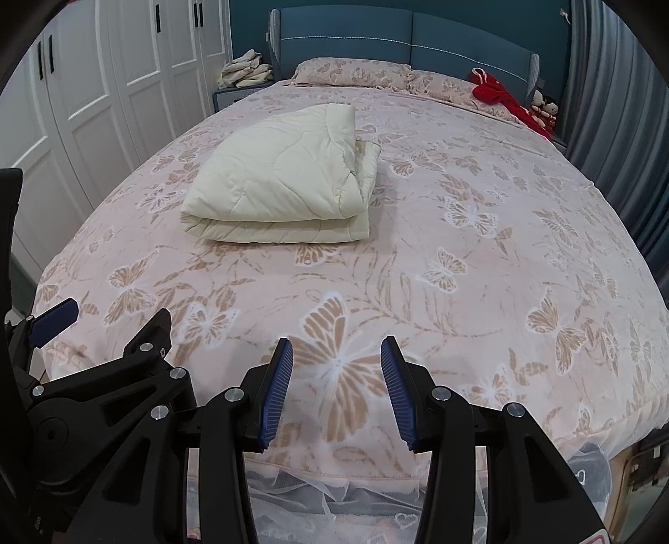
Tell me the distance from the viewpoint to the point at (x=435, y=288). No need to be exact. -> 0.31 m
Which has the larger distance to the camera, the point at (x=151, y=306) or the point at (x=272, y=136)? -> The point at (x=272, y=136)
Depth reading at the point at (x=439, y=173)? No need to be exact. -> 0.51 m
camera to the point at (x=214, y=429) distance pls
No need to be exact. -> 0.06 m
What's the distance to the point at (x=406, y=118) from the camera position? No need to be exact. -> 0.78 m
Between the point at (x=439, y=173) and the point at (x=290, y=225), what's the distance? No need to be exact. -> 0.38 m
